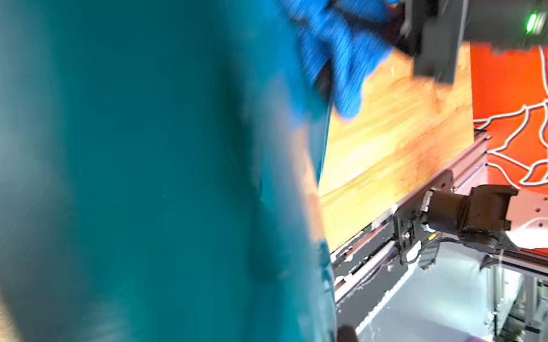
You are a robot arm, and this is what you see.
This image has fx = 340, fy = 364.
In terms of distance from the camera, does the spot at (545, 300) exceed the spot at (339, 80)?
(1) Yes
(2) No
1

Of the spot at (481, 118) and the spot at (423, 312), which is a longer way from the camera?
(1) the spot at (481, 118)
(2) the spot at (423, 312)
1

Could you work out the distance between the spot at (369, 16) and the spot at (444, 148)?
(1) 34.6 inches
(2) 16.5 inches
2

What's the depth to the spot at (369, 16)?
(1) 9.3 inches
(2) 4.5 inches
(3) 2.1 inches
1

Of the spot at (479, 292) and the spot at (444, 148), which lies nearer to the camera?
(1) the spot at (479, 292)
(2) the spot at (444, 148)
2

